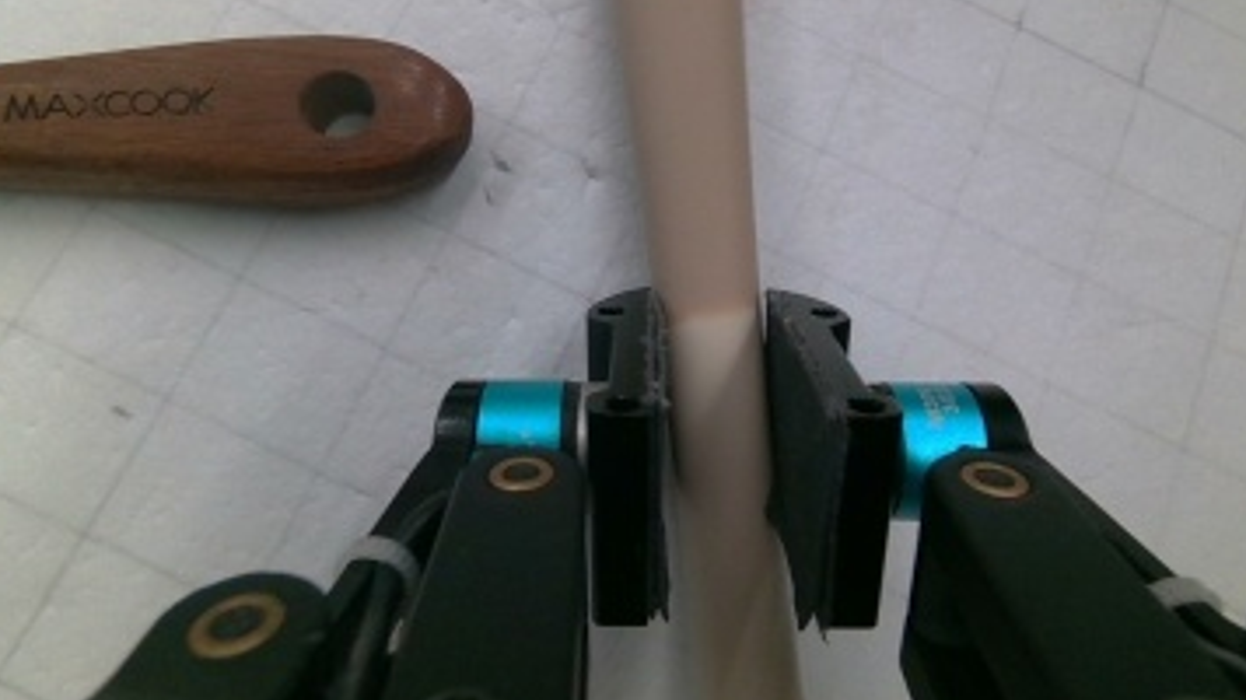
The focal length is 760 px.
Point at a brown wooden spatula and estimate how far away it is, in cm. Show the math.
Position in the image: (257, 120)
Edges: (183, 47), (183, 197)
Span in the image = 197 - 47 = 150 px
Physical span ≈ 2.0 cm
Depth = focal length * physical span / span in the image = 760 * 2.0 / 150 = 10.1 cm
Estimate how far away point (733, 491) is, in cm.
8.9
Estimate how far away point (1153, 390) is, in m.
0.12
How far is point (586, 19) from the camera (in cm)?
12.5
